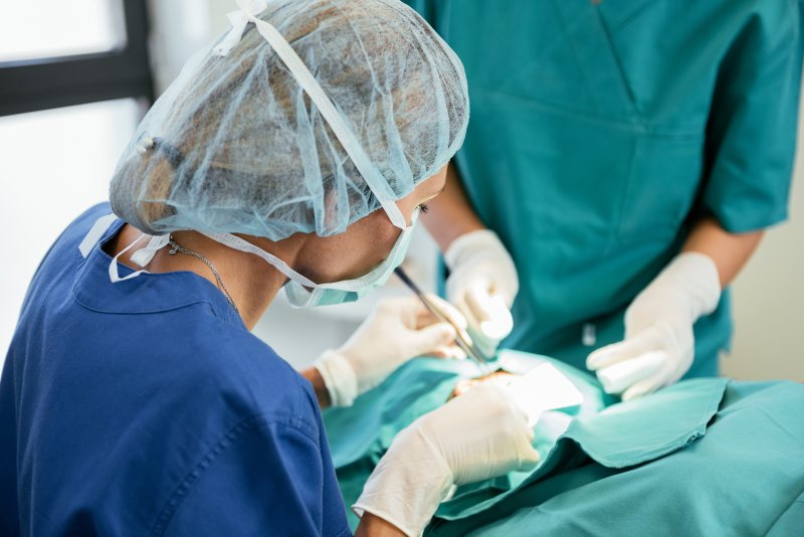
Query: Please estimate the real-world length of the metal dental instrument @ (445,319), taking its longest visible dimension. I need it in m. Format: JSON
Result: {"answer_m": 0.13}
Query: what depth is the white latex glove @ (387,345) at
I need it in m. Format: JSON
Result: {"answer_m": 1.21}
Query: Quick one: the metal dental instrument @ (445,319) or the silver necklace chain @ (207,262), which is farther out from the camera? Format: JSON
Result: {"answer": "metal dental instrument"}
